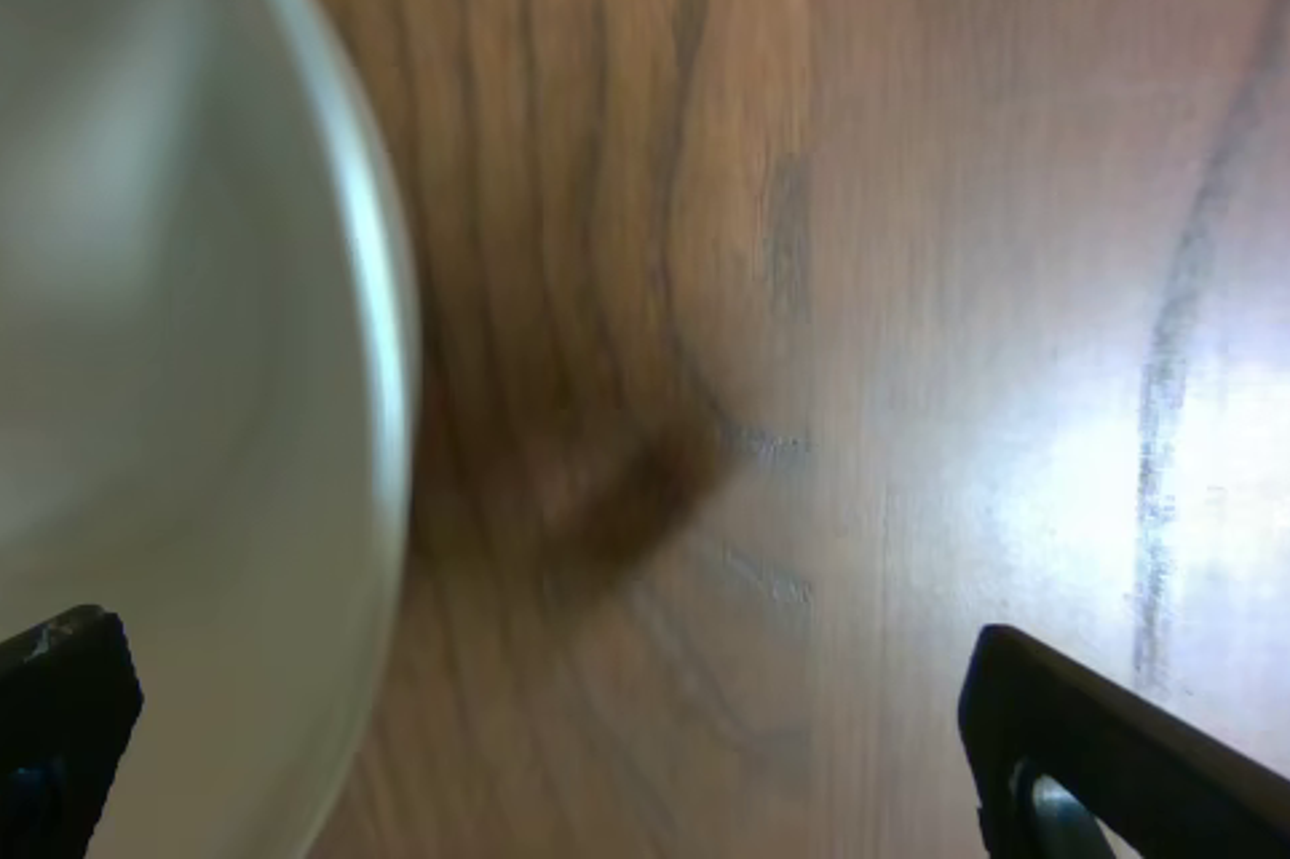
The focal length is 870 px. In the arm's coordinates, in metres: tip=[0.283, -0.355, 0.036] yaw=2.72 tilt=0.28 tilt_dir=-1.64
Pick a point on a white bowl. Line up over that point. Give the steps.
White bowl: pixel (52, 322)
Going straight down, the gripper lands at: (563, 549)
Gap right in the image ≈ -0.082 m
Gap up in the image ≈ 0.034 m
Image right, in the arm's axes = (cos(yaw), sin(yaw)) = (cos(2.72), sin(2.72)) = (-0.912, 0.409)
Image up, in the arm's axes = (-sin(yaw), cos(yaw)) = (-0.409, -0.912)
Move = gap right × image right + gap up × image up = -0.082 × (-0.912, 0.409) + 0.034 × (-0.409, -0.912) = (0.061, -0.065) m
New position = tip + move = (0.283, -0.355) + (0.061, -0.065) = (0.344, -0.420) m
Distance to move = √(0.061² + (-0.065)²) = 0.089 m
Already lined up (within 0.02 m)? 0.089 ≥ 0.02, so no
